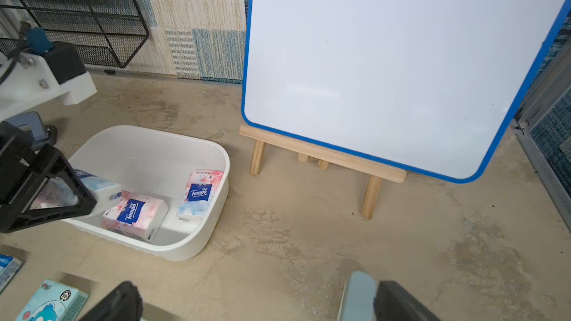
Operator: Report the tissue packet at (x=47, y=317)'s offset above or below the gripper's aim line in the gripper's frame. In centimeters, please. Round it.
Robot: down: 19 cm
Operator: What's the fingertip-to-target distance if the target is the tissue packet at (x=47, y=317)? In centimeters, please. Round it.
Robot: 33 cm
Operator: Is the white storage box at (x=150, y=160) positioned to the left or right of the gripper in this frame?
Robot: left
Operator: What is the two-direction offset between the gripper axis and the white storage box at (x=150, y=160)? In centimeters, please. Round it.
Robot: left: 20 cm, down: 13 cm
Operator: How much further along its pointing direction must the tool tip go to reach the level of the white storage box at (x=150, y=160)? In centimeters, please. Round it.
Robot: 34 cm
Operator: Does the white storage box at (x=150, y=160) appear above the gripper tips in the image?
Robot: yes
